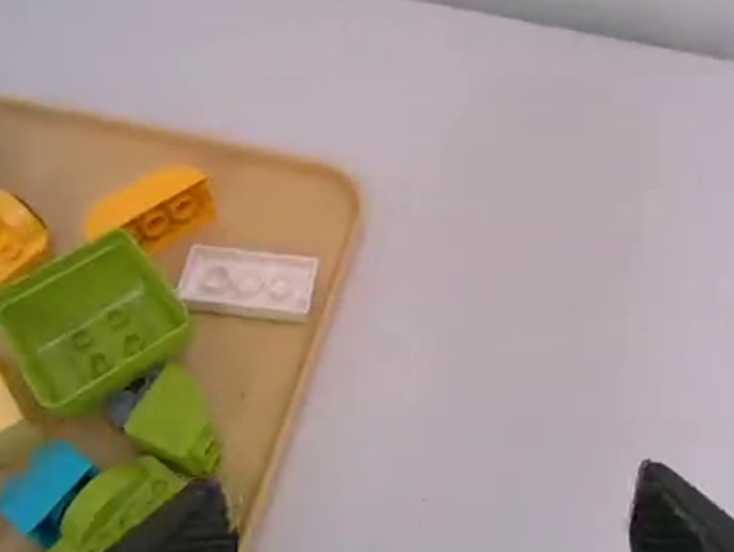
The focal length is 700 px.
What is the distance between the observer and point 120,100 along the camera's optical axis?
0.435m

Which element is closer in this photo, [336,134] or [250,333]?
[250,333]

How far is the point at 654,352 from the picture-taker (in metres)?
0.334

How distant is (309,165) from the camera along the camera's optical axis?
390 mm

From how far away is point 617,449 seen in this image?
30.8 cm

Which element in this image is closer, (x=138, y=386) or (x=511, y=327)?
(x=138, y=386)

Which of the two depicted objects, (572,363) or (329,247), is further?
(329,247)

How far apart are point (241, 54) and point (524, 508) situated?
1.079 ft

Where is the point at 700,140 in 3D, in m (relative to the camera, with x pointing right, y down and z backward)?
(0.206, -0.084, -0.412)

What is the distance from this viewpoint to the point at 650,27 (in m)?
0.476

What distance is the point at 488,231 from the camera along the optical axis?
0.376 m

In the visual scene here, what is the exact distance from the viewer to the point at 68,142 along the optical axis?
1.349 ft

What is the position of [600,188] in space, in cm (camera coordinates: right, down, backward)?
(13.5, -5.1, -39.2)

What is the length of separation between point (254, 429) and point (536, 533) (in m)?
0.129

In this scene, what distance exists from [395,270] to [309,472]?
0.365ft

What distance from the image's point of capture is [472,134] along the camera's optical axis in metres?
0.416

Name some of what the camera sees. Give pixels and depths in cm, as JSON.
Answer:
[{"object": "tray", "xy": [300, 192], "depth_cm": 38.8}]

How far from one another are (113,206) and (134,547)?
0.297 meters
